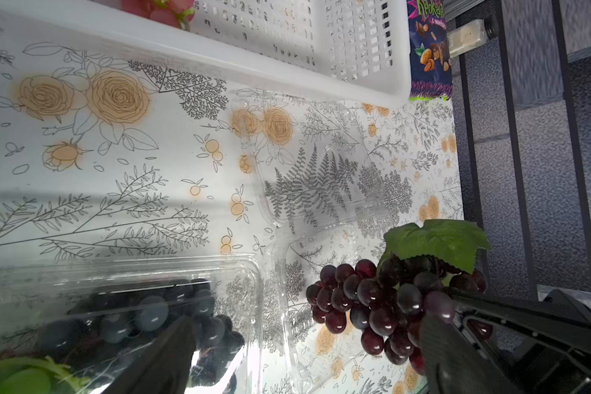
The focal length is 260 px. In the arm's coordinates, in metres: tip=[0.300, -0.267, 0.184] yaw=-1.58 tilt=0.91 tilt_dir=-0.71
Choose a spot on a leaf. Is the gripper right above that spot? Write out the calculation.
Leaf: pixel (45, 48)
Going straight down, the gripper lands at: (178, 272)
Offset right in the picture ≈ -0.098 m
Offset up in the picture ≈ 0.149 m
Picture right, in the arm's axes = (cos(yaw), sin(yaw)) = (cos(-1.58), sin(-1.58)) = (-0.009, -1.000)
Picture up, in the arm's axes = (-sin(yaw), cos(yaw)) = (1.000, -0.009)
Move = offset right × picture right + offset up × picture up = -0.098 × (-0.009, -1.000) + 0.149 × (1.000, -0.009) = (0.150, 0.097) m
New position = tip + move = (0.300, -0.267) + (0.150, 0.097) = (0.450, -0.170) m
Length of the move = √(0.150² + 0.097²) = 0.179 m
Lined up (within 0.02 m)? 0.179 ≥ 0.02, so no
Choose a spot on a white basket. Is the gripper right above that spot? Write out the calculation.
White basket: pixel (306, 8)
Going straight down, the gripper lands at: (178, 272)
Offset right in the picture ≈ 0.124 m
Offset up in the picture ≈ 0.294 m
Picture right, in the arm's axes = (cos(yaw), sin(yaw)) = (cos(-1.58), sin(-1.58)) = (-0.009, -1.000)
Picture up, in the arm's axes = (-sin(yaw), cos(yaw)) = (1.000, -0.009)
Move = offset right × picture right + offset up × picture up = 0.124 × (-0.009, -1.000) + 0.294 × (1.000, -0.009) = (0.293, -0.127) m
New position = tip + move = (0.300, -0.267) + (0.293, -0.127) = (0.593, -0.394) m
Length of the move = √(0.293² + (-0.127)²) = 0.319 m
Lined up (within 0.02 m)? 0.319 ≥ 0.02, so no
